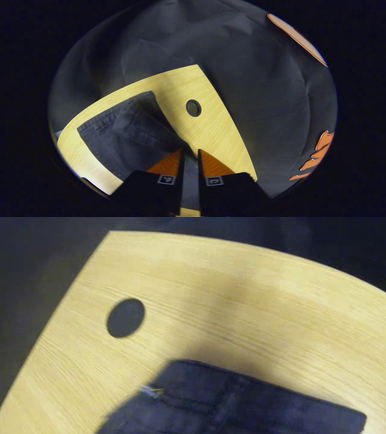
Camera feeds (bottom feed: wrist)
**Give me the range from the camera to the point at (130, 386). Measure in cm.**
19.1

**Compute the depth of the point at (186, 223) in camera coordinates. Measure in cm.**
39.1

**Compare the depth of the point at (66, 332) and the point at (277, 263); which is closer to the camera?**
point at (277, 263)

**The point at (106, 387): more than 10 centimeters from the lens or not?**
Yes

